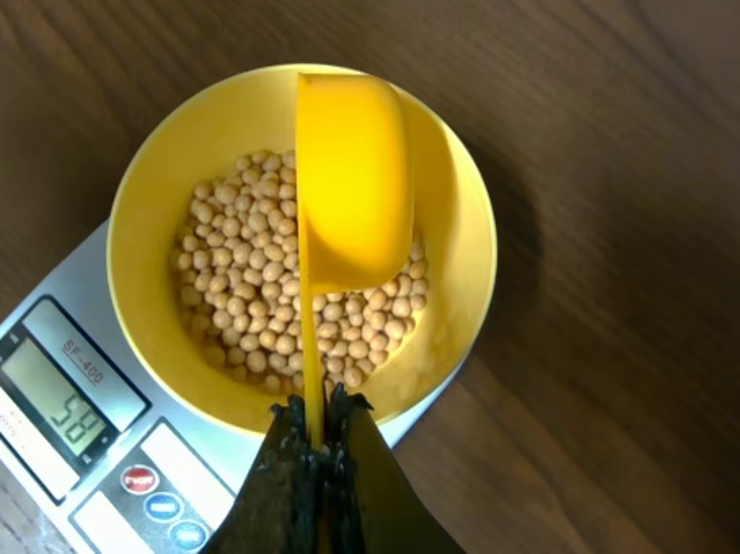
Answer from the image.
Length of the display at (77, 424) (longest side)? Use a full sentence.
A ruler laid along the display at (77, 424) would read about 5 cm.
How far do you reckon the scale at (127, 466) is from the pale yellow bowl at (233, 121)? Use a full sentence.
The distance of the scale at (127, 466) from the pale yellow bowl at (233, 121) is about 14 cm.
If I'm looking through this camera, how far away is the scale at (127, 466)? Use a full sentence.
The z-distance from the camera to the scale at (127, 466) is 21 cm.
